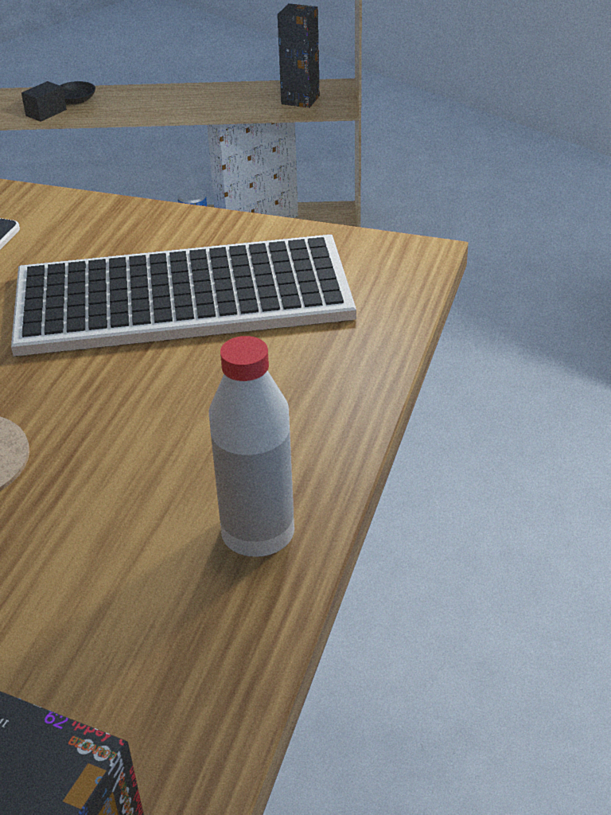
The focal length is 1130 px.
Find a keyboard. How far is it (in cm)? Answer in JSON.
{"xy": [179, 294], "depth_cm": 101.4}
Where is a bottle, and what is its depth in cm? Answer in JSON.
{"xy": [251, 452], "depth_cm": 72.4}
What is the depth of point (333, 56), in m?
3.52
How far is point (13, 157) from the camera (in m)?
3.05
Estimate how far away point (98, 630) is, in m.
0.74
